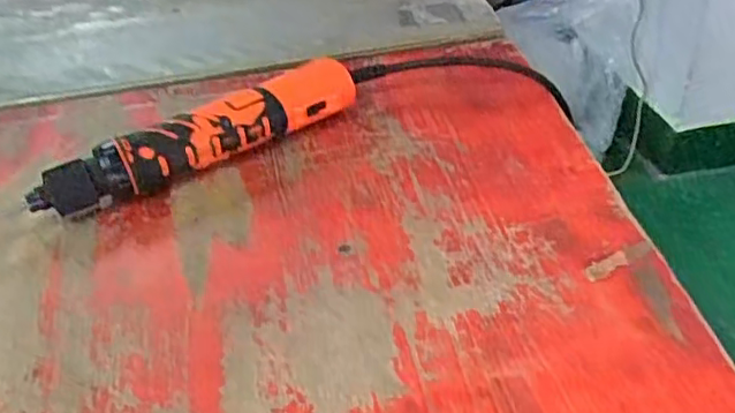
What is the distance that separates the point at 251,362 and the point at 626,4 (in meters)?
1.443

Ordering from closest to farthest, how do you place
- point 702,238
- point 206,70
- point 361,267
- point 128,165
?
point 361,267 → point 128,165 → point 206,70 → point 702,238

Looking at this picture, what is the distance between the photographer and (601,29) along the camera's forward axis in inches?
62.61

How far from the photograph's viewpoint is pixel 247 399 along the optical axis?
1.178 ft

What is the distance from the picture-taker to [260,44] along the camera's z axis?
63.8 cm

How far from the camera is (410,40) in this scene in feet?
2.071

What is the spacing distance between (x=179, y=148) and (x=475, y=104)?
8.75 inches

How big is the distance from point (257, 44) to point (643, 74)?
123.6 centimetres

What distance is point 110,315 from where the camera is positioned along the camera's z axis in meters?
0.409

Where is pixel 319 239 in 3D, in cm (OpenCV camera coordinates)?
(-3.0, 2.0, 44.6)

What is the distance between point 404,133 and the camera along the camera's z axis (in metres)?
0.527

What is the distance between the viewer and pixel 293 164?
505mm

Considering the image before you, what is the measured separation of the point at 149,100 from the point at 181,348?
0.896 ft

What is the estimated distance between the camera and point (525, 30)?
5.660ft

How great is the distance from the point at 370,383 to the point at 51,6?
1.868ft

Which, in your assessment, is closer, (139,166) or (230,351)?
(230,351)

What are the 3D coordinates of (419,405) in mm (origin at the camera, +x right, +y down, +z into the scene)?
(26, 97, 349)

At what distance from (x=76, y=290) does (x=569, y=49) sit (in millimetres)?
1494

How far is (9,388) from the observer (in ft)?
1.232

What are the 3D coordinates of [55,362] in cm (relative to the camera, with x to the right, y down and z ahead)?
(-16.8, 8.4, 38.6)

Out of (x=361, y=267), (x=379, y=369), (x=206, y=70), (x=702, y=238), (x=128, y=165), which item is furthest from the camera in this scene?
(x=702, y=238)

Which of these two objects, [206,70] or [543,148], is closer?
[543,148]

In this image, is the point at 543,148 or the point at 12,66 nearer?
the point at 543,148
